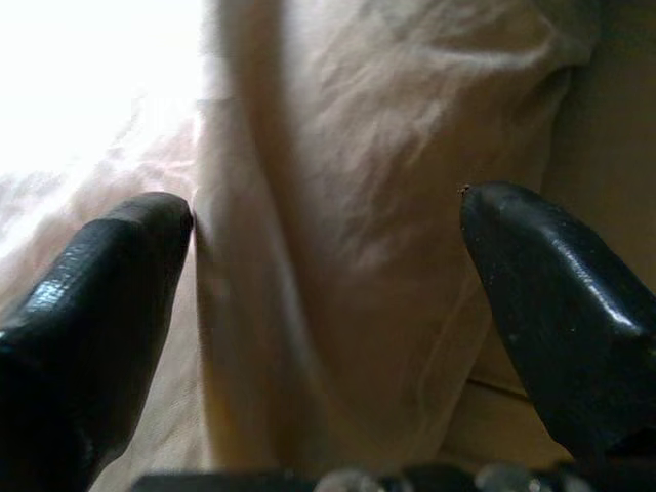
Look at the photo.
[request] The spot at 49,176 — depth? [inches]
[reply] I'd say 4.8 in.
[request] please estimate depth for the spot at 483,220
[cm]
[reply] That's 8.9 cm.
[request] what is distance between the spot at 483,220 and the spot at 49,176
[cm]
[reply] That's roughly 12.0 cm.
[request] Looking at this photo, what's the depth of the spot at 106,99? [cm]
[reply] It's about 13.3 cm away.
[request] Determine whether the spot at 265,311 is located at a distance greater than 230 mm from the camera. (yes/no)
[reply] no
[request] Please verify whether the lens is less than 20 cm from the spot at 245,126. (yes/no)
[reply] yes
